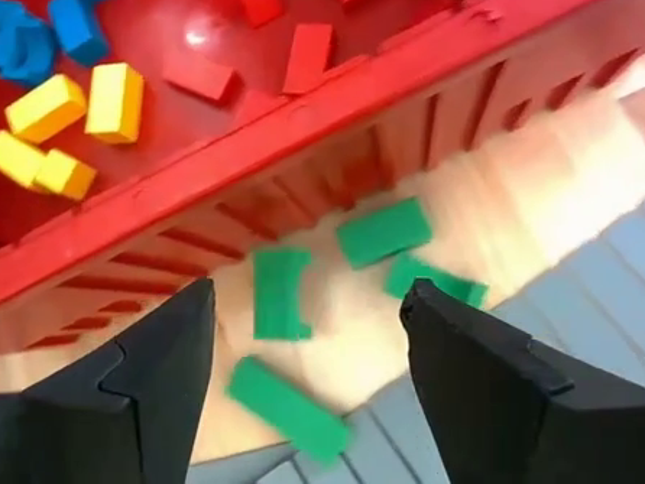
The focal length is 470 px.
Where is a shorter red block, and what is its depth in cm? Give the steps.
Location: (313, 38)
Opposite edges: (289, 55), (327, 63)
Size in the image = sqrt((327 - 289)^2 + (63 - 55)^2) = 39 px
Real size: about 3.2 cm
Depth = focal length * real size / size in the image = 470 * 3.2 / 39 = 38.6 cm
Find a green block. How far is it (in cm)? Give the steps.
Location: (307, 424)
Opposite edges: (234, 373), (342, 450)
Size in the image = sqrt((342 - 234)^2 + (450 - 373)^2) = 133 px
Real size: about 9.1 cm
Depth = focal length * real size / size in the image = 470 * 9.1 / 133 = 32.2 cm
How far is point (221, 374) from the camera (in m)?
0.360
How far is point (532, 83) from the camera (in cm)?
24.2
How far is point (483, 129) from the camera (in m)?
0.296
